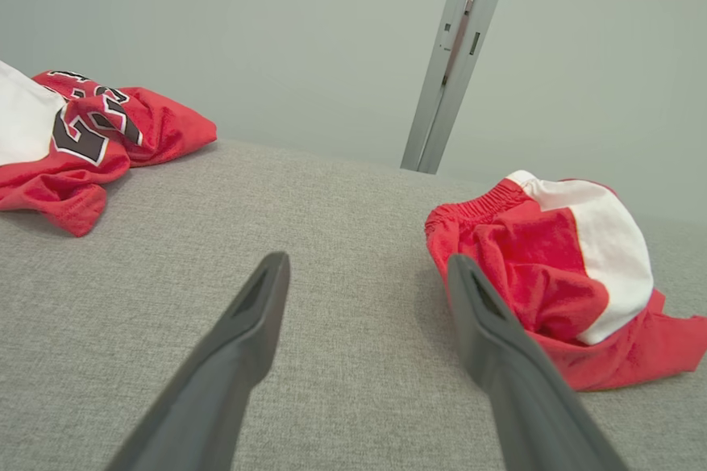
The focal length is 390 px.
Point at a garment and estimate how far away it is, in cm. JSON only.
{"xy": [549, 290], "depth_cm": 19.1}
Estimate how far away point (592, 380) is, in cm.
21.1
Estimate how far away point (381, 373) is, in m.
0.212
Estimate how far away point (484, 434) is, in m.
0.196
